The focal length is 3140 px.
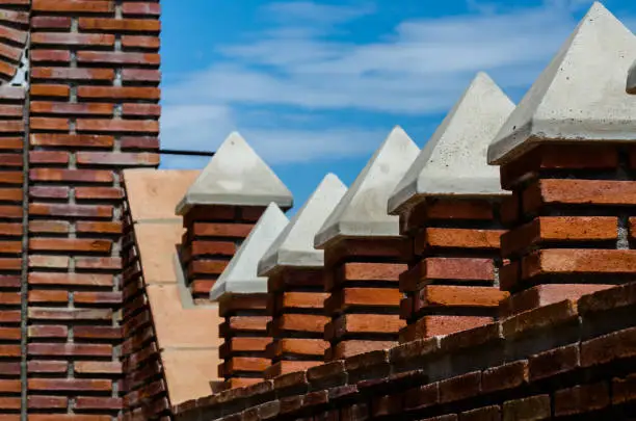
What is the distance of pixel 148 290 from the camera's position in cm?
1788

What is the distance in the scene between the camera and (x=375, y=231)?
11701 millimetres

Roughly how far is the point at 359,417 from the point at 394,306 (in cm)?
150

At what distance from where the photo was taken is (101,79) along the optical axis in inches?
801

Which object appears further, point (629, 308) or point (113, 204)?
point (113, 204)

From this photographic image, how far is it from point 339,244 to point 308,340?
4.99ft

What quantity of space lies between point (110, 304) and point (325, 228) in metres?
8.16

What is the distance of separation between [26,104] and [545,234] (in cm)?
1175

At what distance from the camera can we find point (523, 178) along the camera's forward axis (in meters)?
9.24

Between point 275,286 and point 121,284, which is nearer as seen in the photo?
point 275,286

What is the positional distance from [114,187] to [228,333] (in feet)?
16.3

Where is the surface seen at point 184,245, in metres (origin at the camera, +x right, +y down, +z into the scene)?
(-0.76, 0.20, 17.93)

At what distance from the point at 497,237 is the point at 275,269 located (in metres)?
3.32

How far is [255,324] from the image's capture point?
15.2 m

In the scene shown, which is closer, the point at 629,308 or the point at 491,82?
the point at 629,308

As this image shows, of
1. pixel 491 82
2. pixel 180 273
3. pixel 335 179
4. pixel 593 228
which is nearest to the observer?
pixel 593 228

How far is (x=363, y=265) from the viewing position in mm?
11816

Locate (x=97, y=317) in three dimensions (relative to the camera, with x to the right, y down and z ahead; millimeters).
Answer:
(-1405, 681, 20001)

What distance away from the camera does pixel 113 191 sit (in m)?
20.2

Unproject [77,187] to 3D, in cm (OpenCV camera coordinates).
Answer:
(-155, -15, 2022)

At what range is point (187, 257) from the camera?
1768 cm

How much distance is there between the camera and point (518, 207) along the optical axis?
9.33 m

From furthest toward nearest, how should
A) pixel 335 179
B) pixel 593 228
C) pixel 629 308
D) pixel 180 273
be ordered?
pixel 180 273 > pixel 335 179 > pixel 593 228 > pixel 629 308
